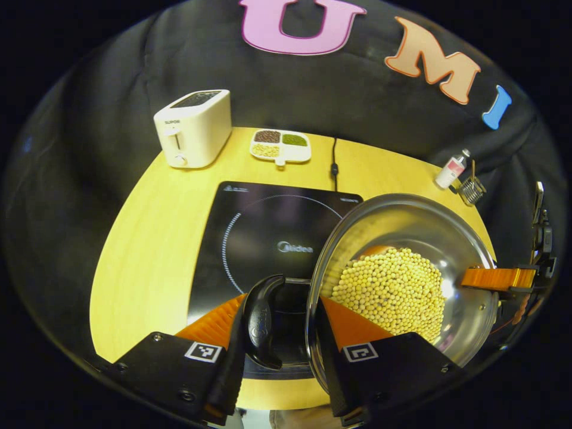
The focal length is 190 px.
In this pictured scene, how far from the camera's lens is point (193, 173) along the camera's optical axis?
374 millimetres

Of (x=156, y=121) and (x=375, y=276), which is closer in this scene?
(x=375, y=276)

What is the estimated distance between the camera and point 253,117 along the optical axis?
480 mm

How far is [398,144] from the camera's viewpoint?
1.688 feet

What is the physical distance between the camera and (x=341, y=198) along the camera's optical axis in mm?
321

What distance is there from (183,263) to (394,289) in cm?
29.0

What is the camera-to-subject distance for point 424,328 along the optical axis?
5.45 inches

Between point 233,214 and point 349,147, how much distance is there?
17.10 inches

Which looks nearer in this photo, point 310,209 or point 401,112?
point 310,209

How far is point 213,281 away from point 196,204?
0.592 ft

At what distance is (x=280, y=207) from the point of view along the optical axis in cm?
28.8

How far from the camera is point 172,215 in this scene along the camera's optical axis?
30.4 cm

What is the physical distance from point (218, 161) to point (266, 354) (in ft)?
1.387

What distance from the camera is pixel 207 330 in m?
0.082

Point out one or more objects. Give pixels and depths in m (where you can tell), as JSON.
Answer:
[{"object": "steel pot", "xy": [409, 226], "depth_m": 0.202}, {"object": "small bottle", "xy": [451, 170]}, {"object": "black induction cooktop", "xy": [259, 239], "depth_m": 0.251}, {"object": "wire holder", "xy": [472, 191]}, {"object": "white toaster", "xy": [193, 127], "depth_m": 0.285}, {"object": "black cable", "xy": [335, 170]}]

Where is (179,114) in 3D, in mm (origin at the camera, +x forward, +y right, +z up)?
(261, -193, 210)

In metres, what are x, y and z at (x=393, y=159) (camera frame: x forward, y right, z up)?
(0.529, 0.352, 0.205)

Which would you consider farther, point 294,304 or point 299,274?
point 299,274
